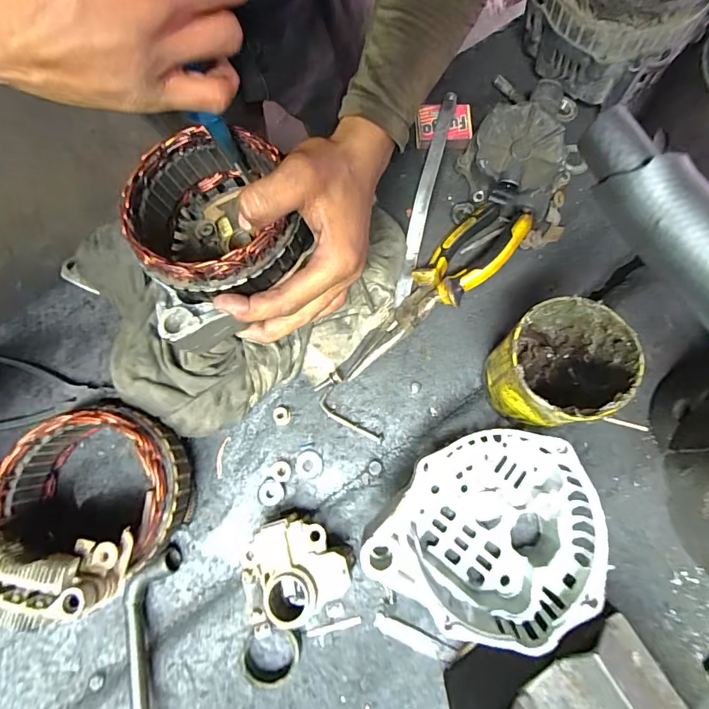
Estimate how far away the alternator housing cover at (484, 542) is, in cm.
30.4
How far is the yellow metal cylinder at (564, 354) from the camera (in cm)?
31.4
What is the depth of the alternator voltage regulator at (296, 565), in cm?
31.4
